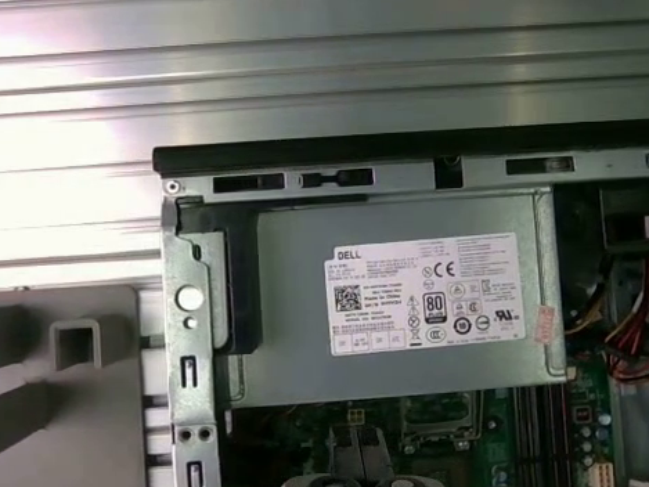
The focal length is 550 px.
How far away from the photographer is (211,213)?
0.677ft

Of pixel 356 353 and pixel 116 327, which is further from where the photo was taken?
pixel 116 327

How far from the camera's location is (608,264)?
33.1cm

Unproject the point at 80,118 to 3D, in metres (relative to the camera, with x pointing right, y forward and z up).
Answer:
(-0.168, 0.376, 0.087)

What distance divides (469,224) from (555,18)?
0.251 meters

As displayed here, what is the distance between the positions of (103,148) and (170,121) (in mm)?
50

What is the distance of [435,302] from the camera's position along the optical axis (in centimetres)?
21.7

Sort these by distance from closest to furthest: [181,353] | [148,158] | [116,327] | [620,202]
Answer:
[181,353] < [620,202] < [116,327] < [148,158]

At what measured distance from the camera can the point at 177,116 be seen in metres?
0.377

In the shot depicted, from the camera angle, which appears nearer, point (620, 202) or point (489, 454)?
point (620, 202)

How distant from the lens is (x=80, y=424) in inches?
14.28

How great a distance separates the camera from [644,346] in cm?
33.2

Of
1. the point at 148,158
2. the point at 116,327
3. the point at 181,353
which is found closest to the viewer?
the point at 181,353

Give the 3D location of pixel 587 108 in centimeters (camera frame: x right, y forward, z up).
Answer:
(18.6, 38.5, 9.6)

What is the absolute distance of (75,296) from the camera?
366mm

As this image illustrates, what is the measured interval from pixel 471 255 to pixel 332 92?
20.3 cm

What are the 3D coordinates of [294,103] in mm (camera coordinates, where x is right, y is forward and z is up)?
(-21, 380, 98)

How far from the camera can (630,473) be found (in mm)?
368

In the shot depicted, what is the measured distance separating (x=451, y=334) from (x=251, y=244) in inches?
3.41

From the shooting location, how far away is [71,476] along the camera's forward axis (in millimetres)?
361

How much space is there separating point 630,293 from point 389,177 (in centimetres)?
22.1

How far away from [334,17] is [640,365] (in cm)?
30.9

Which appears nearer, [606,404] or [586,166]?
[586,166]
